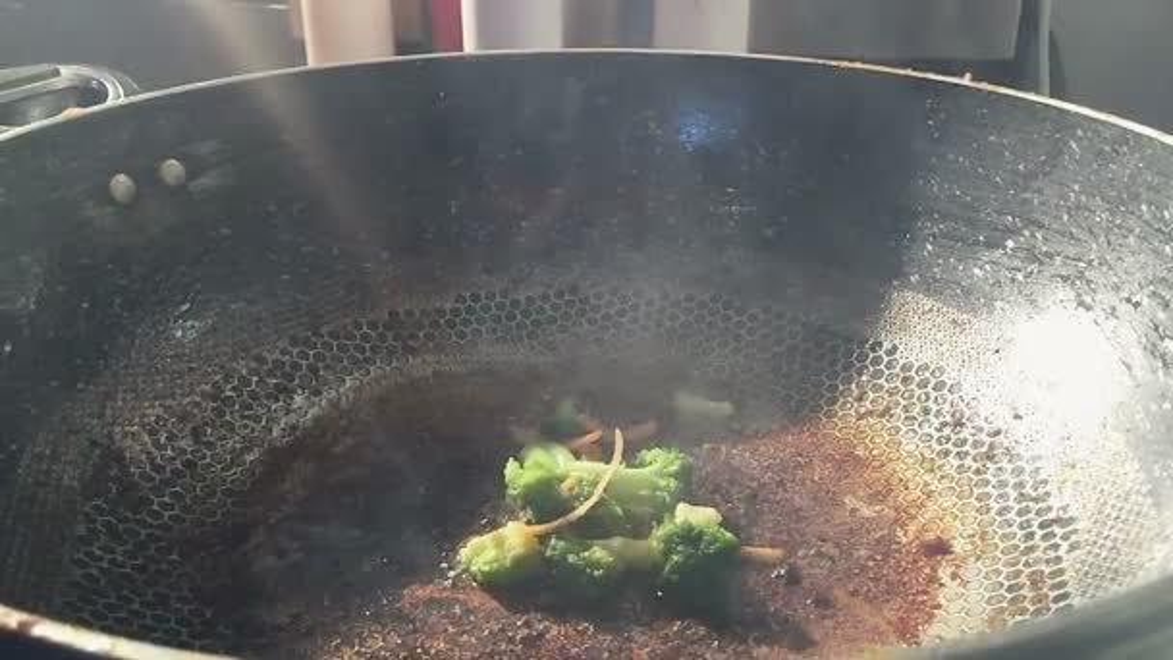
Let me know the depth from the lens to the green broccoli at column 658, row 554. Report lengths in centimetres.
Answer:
44 cm, roughly.
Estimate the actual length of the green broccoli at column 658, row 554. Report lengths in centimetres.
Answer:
close to 5 cm
